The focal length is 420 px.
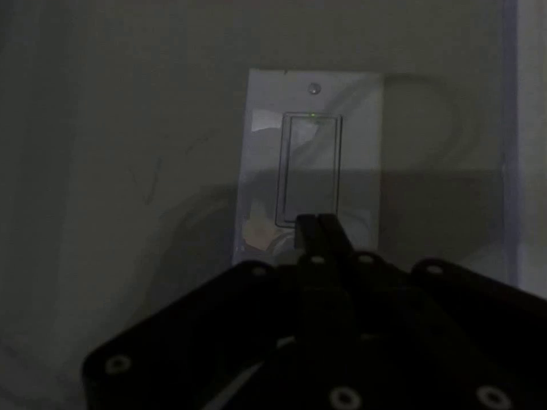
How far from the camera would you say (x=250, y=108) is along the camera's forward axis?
25.1 cm

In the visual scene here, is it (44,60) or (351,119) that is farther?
(44,60)

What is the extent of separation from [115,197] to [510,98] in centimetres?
23.4

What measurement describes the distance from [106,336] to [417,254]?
181mm

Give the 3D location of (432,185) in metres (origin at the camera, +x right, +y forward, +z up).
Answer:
(0.088, 0.239, 0.011)

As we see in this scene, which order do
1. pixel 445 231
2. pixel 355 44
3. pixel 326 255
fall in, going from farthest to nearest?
pixel 355 44, pixel 445 231, pixel 326 255

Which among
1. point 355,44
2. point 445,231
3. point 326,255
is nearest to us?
point 326,255

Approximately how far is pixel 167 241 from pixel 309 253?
0.426 feet

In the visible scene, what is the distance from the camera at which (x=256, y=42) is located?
10.21 inches

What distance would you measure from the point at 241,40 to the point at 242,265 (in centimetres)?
18.3

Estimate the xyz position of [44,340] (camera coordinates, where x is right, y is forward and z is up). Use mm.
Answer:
(-134, 236, -80)

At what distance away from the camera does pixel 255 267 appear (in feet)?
0.39

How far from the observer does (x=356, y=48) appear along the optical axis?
0.838 feet

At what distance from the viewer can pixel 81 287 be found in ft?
0.79

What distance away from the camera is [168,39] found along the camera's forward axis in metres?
0.26

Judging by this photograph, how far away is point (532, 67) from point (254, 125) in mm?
159

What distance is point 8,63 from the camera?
26.8cm

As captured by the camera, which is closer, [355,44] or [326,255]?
[326,255]

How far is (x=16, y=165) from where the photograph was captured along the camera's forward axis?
0.838 feet

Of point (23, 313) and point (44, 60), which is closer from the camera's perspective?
point (23, 313)

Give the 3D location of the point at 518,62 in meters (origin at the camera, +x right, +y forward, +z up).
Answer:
(0.137, 0.247, 0.080)

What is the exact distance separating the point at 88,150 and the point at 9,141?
0.06 metres

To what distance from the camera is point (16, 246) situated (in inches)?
9.70
